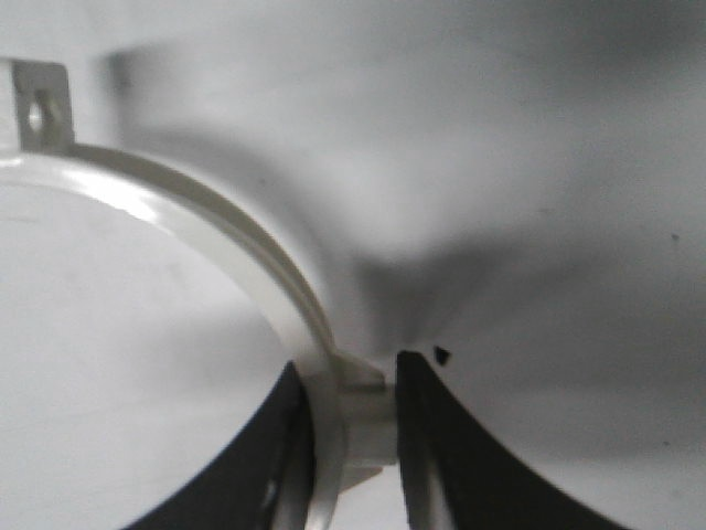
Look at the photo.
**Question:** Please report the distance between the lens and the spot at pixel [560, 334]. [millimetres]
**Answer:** Maybe 137 millimetres.

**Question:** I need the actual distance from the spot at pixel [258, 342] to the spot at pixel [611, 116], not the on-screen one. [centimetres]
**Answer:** approx 10.0 centimetres

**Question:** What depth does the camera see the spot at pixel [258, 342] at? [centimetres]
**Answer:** Roughly 14.2 centimetres.

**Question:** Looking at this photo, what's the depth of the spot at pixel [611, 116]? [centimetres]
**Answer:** Around 12.2 centimetres.

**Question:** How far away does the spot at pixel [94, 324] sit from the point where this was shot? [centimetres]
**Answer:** Close to 14.3 centimetres.

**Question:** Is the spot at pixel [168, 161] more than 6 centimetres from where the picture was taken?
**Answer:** Yes

